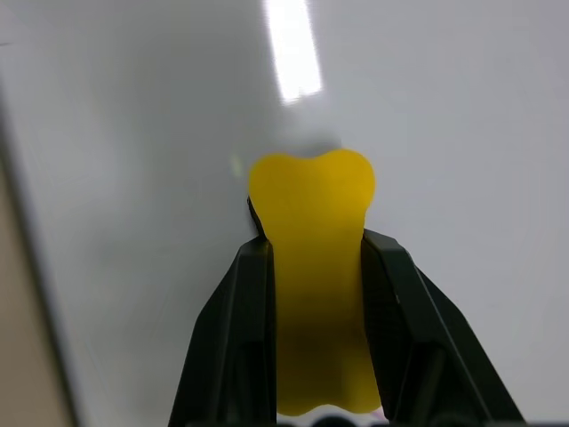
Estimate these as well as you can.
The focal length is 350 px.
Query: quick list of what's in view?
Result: yellow bone-shaped piece, black gripper fingers, shiny pale surface
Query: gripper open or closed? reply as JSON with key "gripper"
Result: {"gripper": "closed"}
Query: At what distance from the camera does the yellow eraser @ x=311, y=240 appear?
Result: around 0.087 m
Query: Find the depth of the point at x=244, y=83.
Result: around 0.111 m
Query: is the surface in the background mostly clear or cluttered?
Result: It's mostly clear, with just some light reflections on it.
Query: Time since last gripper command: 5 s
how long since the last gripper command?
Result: 5 s
